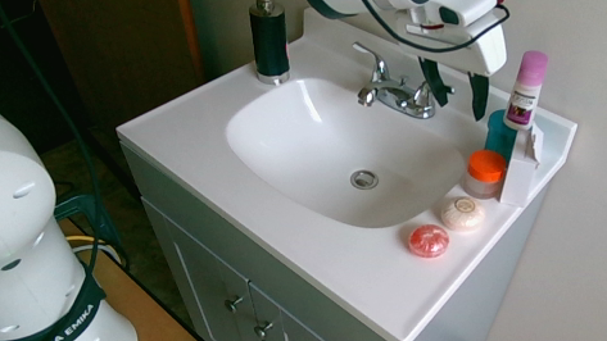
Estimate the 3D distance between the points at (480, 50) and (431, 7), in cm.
8.5
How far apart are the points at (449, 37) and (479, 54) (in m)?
0.057
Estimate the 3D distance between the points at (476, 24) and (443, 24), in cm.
5.1
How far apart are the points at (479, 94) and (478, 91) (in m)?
0.007
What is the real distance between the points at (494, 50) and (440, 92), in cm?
17.5
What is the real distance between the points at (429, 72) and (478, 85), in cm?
10.4
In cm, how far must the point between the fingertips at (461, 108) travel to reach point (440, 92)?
4.4
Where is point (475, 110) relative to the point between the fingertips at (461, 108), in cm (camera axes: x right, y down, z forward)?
1.4, 1.2, -4.5
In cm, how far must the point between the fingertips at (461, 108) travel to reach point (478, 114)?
5.1
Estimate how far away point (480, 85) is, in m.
0.732
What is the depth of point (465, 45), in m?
0.682
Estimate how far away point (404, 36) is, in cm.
78.0
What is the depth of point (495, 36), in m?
0.655
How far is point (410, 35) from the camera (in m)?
0.768
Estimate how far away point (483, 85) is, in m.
0.736
